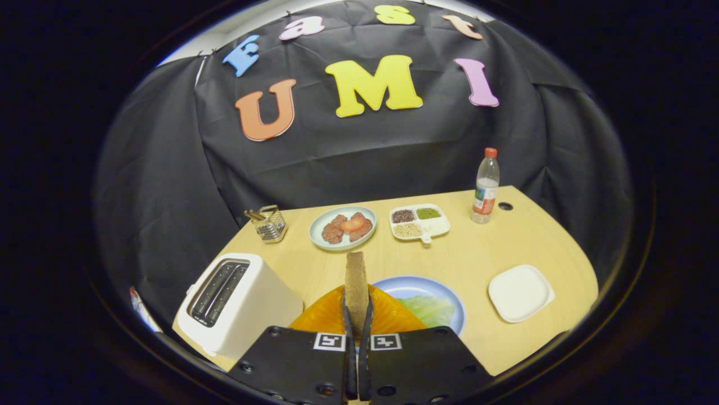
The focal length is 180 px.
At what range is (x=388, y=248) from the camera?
43.3 centimetres

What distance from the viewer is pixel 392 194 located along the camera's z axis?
2.604 ft

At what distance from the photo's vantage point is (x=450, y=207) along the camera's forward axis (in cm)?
55.2

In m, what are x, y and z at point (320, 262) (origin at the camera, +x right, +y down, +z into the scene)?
(-0.110, 0.158, 0.421)

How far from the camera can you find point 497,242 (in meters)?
0.359

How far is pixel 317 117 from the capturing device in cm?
64.4

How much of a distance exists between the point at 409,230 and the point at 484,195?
0.763ft

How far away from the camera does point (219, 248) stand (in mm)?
712

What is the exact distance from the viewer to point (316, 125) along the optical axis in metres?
0.658

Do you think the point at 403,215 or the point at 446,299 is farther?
the point at 403,215

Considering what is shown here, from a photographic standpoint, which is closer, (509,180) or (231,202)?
(509,180)

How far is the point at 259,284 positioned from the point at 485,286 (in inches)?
15.38

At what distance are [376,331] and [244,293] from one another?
0.182 m

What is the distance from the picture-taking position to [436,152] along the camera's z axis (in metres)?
0.689

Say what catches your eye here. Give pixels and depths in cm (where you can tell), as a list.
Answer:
- white square tray (519, 292)
- water bottle (486, 185)
- small wire basket (269, 223)
- white toaster (239, 304): 14.2 cm
- desk (449, 264): 34.5 cm
- blue plate (415, 286): 29.1 cm

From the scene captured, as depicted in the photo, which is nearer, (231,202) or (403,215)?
(403,215)

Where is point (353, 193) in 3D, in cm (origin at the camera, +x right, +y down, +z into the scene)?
(-4.9, -6.9, 79.4)

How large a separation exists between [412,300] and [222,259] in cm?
32.7
